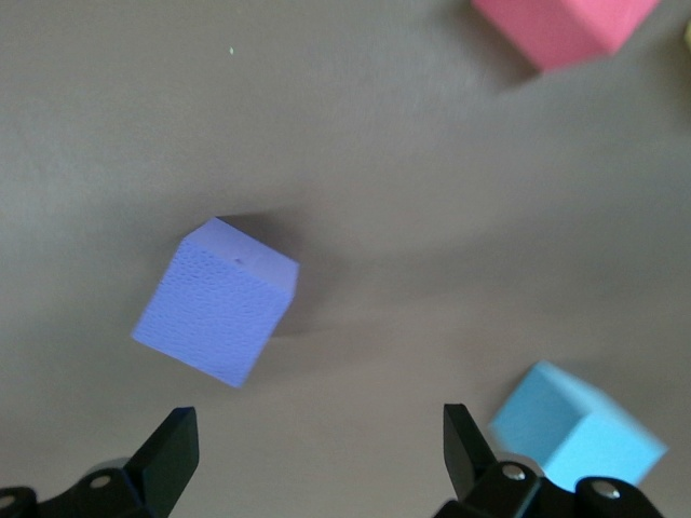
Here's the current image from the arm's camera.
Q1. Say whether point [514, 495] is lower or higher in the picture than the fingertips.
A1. lower

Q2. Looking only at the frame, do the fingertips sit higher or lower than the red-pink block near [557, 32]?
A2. lower

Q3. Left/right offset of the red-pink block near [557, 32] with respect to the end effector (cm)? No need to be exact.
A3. right: 11 centimeters

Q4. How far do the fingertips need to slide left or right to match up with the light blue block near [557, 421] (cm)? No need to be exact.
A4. right: 14 centimeters

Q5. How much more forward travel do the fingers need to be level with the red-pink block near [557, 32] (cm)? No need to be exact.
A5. 6 centimeters

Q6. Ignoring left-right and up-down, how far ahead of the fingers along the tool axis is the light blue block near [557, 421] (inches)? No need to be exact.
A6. 3 inches

